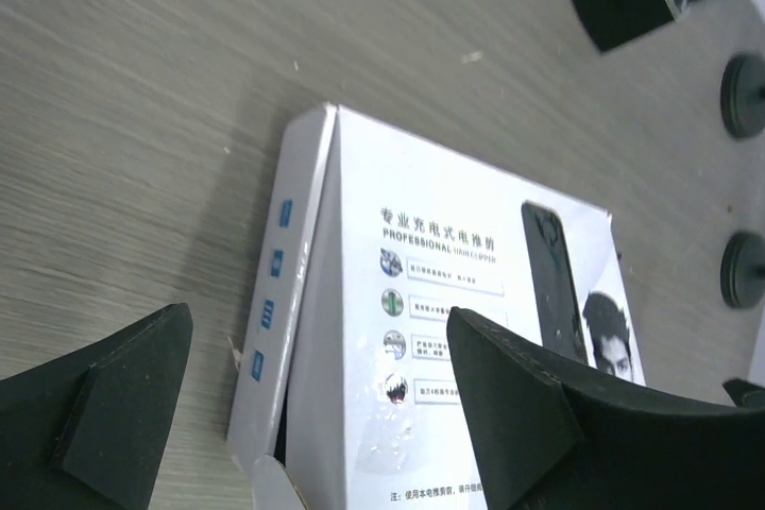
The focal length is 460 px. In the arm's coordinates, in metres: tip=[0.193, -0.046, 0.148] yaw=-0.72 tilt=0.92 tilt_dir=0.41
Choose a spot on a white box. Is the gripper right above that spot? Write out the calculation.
White box: pixel (396, 239)
Where the gripper would land: (202, 273)
Offset right in the image: about 0.077 m
Offset up in the image: about 0.021 m
Image right, in the arm's axes = (cos(yaw), sin(yaw)) = (cos(-0.72), sin(-0.72)) = (0.752, -0.659)
Image up, in the arm's axes = (-sin(yaw), cos(yaw)) = (0.659, 0.752)
Move = offset right * image right + offset up * image up = 0.077 * (0.752, -0.659) + 0.021 * (0.659, 0.752) = (0.072, -0.035) m
New position = tip + move = (0.193, -0.046) + (0.072, -0.035) = (0.265, -0.081) m
Length of the move = sqrt(0.072^2 + (-0.035)^2) = 0.080 m
Lined up (within 0.02 m)? 0.080 >= 0.02, so no
